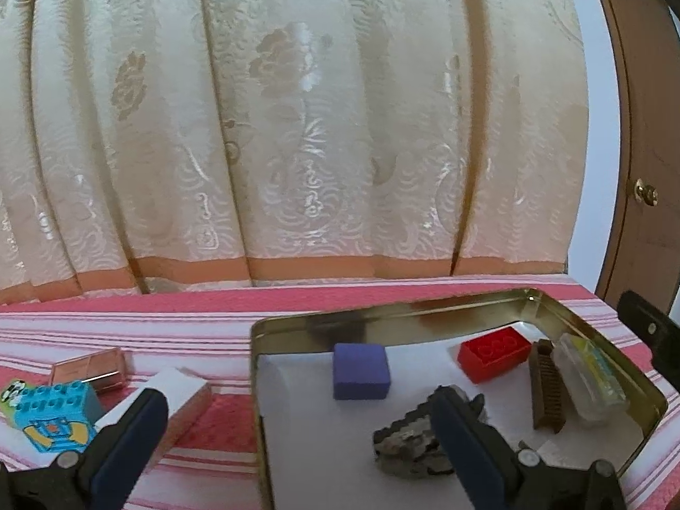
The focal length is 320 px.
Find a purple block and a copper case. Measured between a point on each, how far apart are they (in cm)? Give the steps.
Purple block: at (361, 371), depth ≈ 21.1 cm
Copper case: at (92, 369), depth ≈ 22.2 cm
Gap in the image plane ≈ 21.7 cm
Depth gap = 22.2 − 21.1 = 1.1 cm
Total distance = √(gap in the image plane² + depth gap²) = √(21.7² + 1.1²) = 21.7 cm
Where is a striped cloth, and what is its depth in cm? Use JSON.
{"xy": [48, 330], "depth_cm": 30.2}
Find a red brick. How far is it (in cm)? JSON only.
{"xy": [495, 353], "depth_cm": 21.4}
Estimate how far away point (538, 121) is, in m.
0.275
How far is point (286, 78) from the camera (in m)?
0.268
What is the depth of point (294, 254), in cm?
37.8
